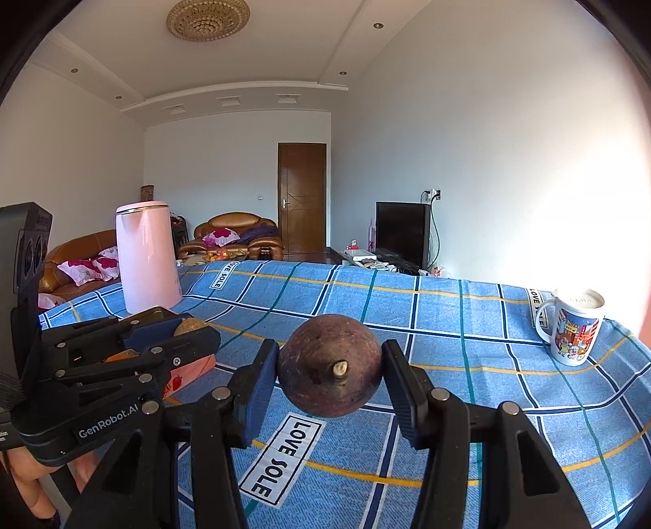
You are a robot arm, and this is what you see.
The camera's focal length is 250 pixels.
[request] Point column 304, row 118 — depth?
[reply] roughly 153.9 inches
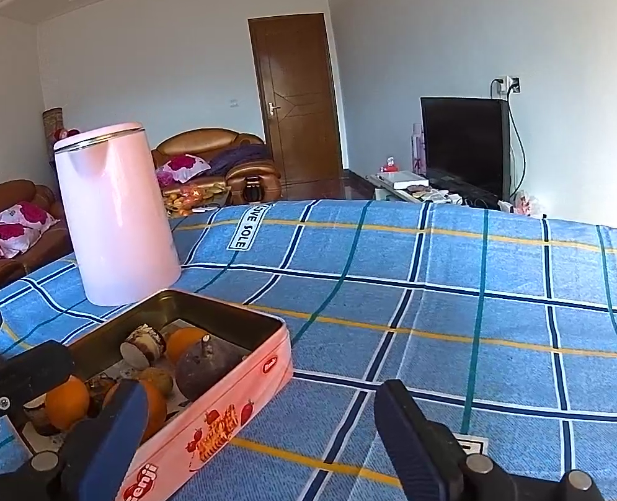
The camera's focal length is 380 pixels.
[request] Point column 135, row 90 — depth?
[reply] roughly 149.3 inches
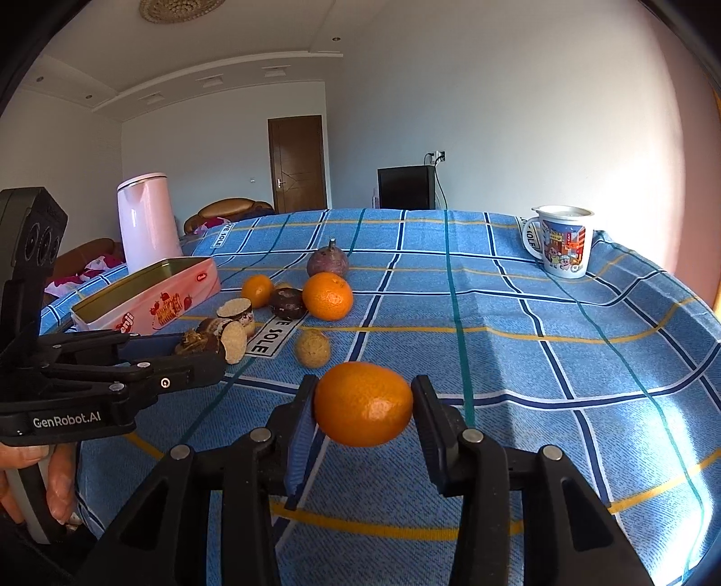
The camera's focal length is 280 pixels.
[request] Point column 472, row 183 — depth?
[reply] roughly 55.8 inches
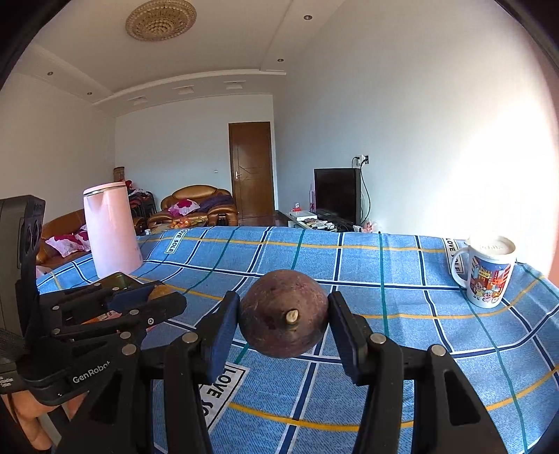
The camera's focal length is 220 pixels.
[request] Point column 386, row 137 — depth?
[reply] roughly 50.4 inches
